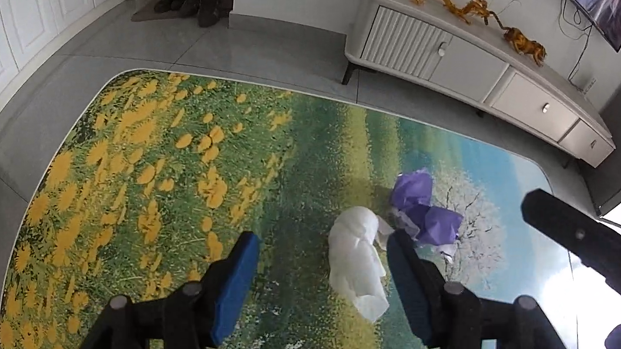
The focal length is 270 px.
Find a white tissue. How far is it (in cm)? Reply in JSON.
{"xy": [357, 270], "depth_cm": 14.0}
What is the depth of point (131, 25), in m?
1.102
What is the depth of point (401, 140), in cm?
25.0
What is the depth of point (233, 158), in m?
0.200
